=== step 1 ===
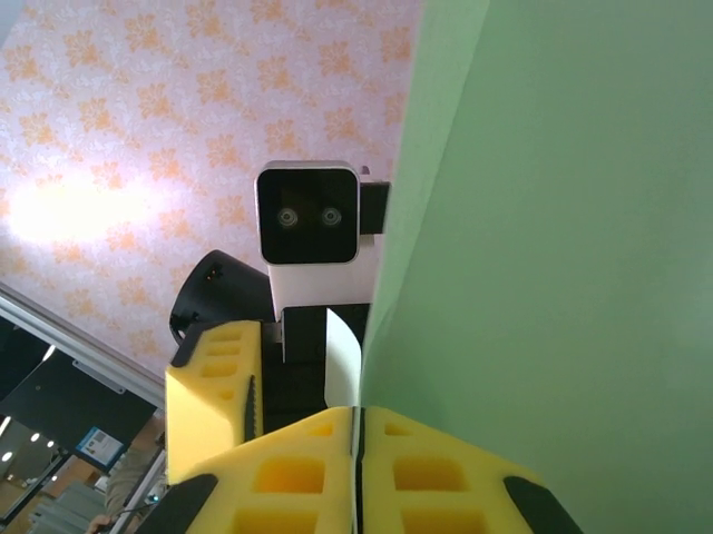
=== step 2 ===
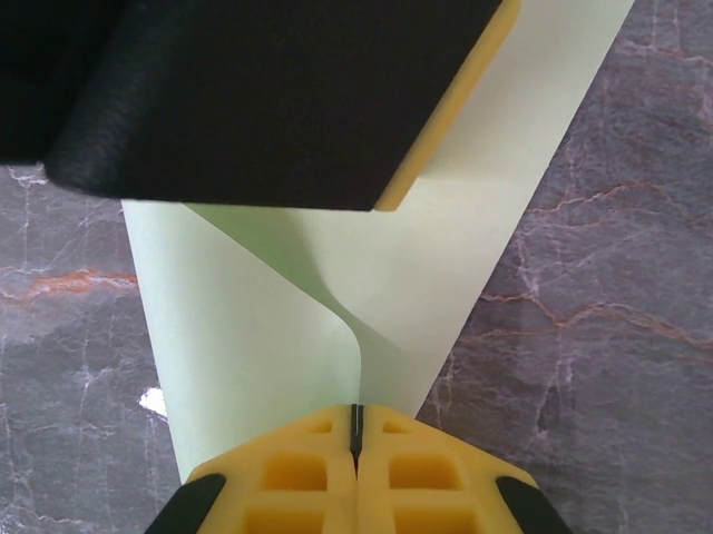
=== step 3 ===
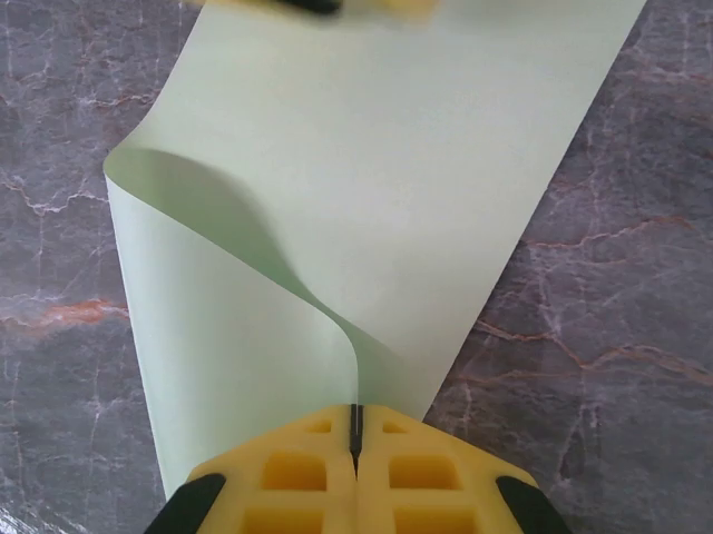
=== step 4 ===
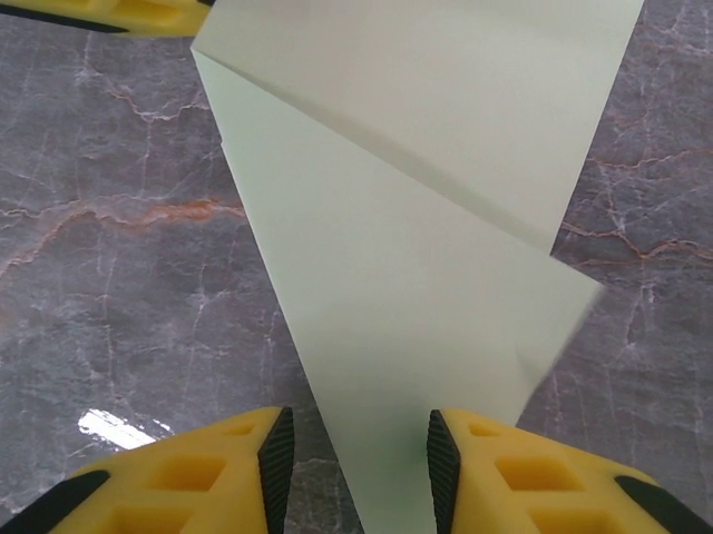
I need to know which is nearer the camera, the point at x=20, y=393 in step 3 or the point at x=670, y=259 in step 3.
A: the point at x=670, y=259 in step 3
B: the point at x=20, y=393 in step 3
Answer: A
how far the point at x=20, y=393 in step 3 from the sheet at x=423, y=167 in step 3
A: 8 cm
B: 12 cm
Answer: B
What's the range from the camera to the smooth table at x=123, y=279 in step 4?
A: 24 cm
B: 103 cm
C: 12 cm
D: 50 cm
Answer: C
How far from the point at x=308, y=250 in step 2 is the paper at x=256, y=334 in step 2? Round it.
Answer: 2 cm
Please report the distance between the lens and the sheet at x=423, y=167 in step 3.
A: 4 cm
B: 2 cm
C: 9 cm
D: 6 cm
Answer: C
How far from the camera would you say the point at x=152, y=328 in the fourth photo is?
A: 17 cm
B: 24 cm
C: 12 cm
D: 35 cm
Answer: C
